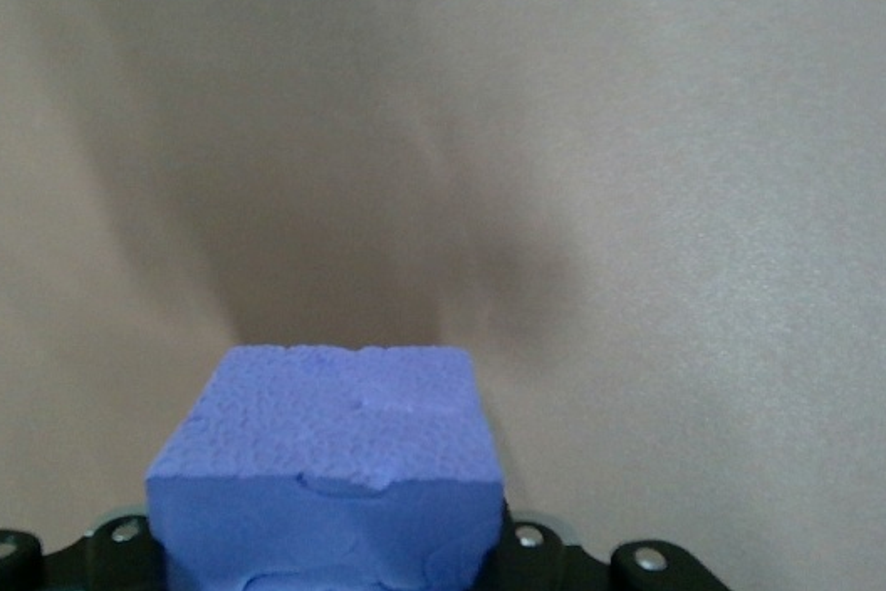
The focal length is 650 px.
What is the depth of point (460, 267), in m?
0.192
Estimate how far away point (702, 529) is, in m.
0.189
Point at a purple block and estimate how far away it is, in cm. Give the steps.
Position in the image: (326, 487)
Endpoints: (148, 496), (502, 496)
Size in the image = 502 - 148 = 354 px
Actual size ≈ 5.4 cm
Depth = focal length · actual size / size in the image = 650 · 5.4 / 354 = 9.9 cm
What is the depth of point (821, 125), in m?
0.160
